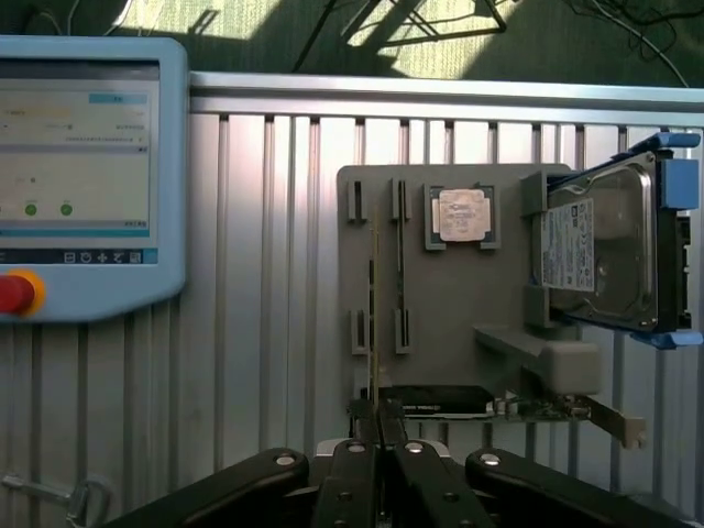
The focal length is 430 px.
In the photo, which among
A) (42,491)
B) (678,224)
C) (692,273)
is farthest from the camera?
(692,273)

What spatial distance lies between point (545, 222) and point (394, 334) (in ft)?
0.50

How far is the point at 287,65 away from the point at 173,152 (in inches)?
39.11

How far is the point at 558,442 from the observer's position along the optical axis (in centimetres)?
38.8

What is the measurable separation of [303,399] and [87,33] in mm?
1331

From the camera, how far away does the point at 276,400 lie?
37.8 cm

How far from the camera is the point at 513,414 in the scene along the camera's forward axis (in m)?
0.31

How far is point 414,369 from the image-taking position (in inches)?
14.69

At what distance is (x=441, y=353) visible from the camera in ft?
1.23

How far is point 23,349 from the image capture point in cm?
37.1

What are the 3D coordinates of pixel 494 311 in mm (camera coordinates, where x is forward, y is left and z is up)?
(378, -125, -37)

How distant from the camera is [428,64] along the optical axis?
4.015ft

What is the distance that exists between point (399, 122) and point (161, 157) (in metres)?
0.20

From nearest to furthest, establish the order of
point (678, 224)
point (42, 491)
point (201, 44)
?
point (678, 224) < point (42, 491) < point (201, 44)

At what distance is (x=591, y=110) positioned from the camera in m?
0.39

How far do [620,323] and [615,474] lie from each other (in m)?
0.21

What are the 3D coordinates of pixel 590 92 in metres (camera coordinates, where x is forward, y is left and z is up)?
(0.389, -0.217, 0.160)

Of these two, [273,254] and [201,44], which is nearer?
[273,254]

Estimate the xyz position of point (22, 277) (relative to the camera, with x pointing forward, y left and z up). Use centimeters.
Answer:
(32.7, 25.1, -0.6)

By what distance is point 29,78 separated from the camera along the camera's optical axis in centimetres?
34.3

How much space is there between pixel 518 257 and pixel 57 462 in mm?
439

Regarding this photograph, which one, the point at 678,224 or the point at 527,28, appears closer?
the point at 678,224
